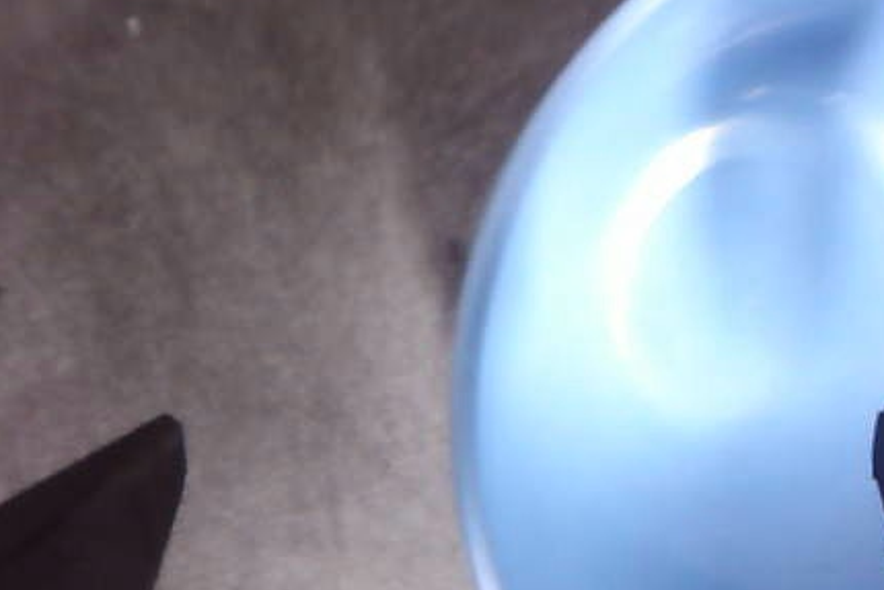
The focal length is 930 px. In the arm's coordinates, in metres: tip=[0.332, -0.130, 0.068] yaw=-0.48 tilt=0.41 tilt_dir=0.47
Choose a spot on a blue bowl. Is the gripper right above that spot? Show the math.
Blue bowl: pixel (854, 169)
Going straight down, the gripper lands at: (507, 402)
Error right in the picture: about 0.071 m
Error up in the picture: about 0.037 m
Picture right, in the arm's axes = (cos(yaw), sin(yaw)) = (cos(-0.48), sin(-0.48)) = (0.887, -0.462)
Picture up, in the arm's axes = (-sin(yaw), cos(yaw)) = (0.462, 0.887)
Move = error right * picture right + error up * picture up = 0.071 * (0.887, -0.462) + 0.037 * (0.462, 0.887) = (0.080, 0.000) m
New position = tip + move = (0.332, -0.130) + (0.080, 0.000) = (0.412, -0.130) m
Length of the move = sqrt(0.080^2 + 0.000^2) = 0.080 m
Lined up (within 0.02 m)? 0.080 >= 0.02, so no
